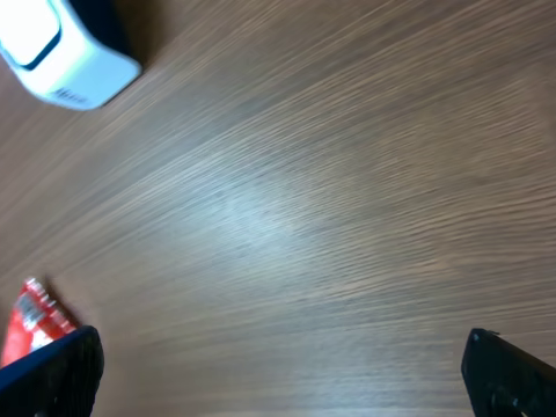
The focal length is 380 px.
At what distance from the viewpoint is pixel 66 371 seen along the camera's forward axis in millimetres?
80

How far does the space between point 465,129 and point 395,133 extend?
0.040 metres

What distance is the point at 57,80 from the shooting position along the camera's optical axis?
314 millimetres

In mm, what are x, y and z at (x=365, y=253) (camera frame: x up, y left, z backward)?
(-31, -61, -259)

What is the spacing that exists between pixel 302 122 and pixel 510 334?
0.189 metres

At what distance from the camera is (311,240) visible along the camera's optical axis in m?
0.278

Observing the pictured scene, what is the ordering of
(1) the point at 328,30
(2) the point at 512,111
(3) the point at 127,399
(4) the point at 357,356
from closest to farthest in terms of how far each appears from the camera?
1. (2) the point at 512,111
2. (1) the point at 328,30
3. (4) the point at 357,356
4. (3) the point at 127,399

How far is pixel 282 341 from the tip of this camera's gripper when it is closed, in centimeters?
22.1

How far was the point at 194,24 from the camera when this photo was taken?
30.5 cm

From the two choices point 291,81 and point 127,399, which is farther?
point 127,399

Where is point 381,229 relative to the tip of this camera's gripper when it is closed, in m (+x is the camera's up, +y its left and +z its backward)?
(0.020, -0.069, -0.157)

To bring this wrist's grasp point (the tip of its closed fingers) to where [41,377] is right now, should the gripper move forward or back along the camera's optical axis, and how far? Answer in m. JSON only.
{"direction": "back", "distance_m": 0.023}

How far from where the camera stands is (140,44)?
337 millimetres

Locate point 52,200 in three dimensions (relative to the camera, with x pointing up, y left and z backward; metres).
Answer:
(0.009, 0.262, -0.437)

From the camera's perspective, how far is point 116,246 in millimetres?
390

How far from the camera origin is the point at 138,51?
13.36 inches

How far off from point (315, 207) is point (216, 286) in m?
0.121

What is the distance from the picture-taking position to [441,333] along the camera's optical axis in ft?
0.790

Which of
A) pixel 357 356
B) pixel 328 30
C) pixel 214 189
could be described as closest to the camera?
pixel 328 30

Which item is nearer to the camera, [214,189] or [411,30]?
[411,30]

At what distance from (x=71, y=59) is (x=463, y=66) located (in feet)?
0.942

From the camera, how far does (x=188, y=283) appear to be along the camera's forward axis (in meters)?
0.347

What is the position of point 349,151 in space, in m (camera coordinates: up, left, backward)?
(0.039, -0.049, -0.255)

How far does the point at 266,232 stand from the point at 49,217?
0.301 meters

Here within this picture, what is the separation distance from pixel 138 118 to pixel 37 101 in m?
0.166

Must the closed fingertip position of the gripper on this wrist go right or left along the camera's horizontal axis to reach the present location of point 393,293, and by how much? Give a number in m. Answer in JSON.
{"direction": "right", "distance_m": 0.077}
